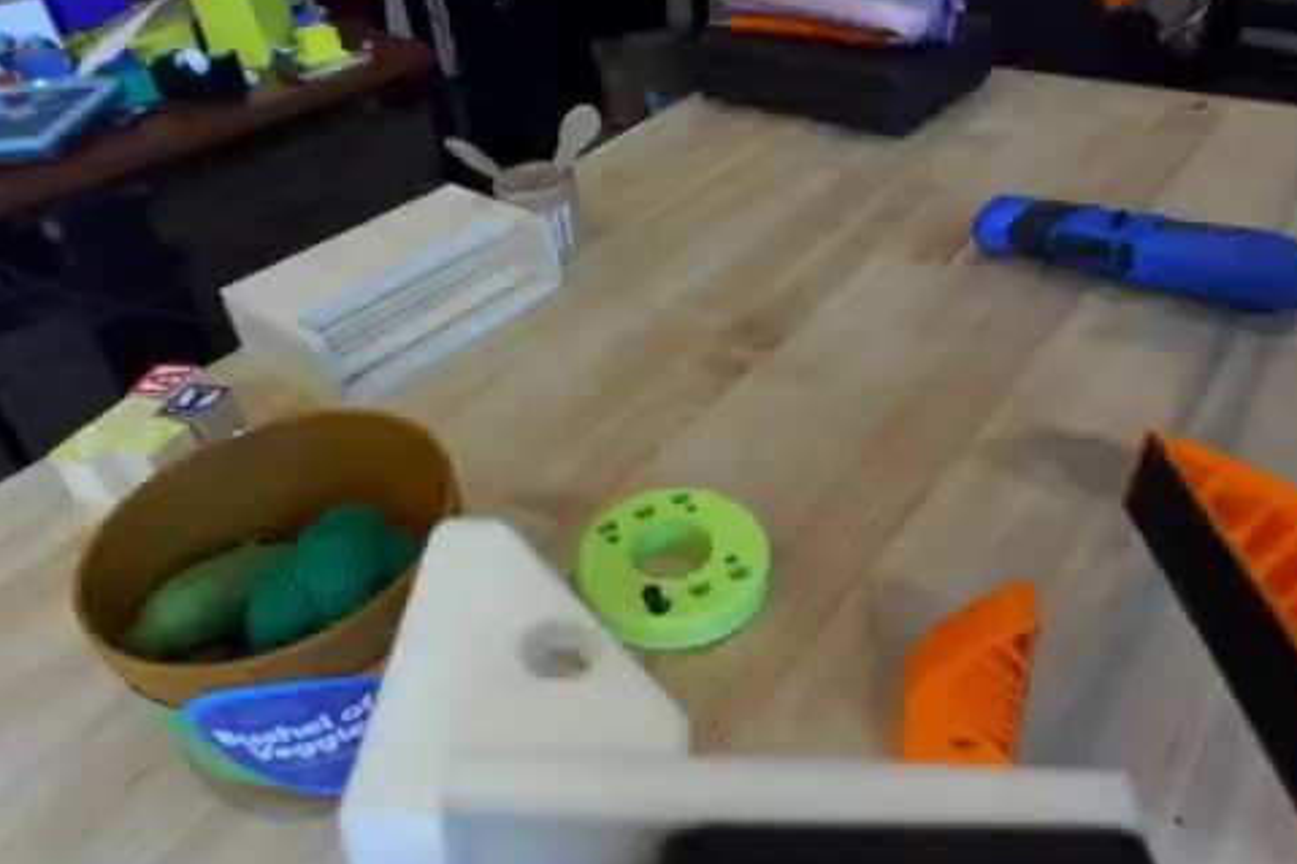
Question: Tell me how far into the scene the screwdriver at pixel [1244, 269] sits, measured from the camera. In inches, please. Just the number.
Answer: 23

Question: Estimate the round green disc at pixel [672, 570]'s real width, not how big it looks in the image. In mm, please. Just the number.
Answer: 85

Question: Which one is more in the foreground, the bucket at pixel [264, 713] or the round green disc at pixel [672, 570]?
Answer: bucket

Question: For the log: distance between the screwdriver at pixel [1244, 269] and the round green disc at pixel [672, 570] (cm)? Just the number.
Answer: 38

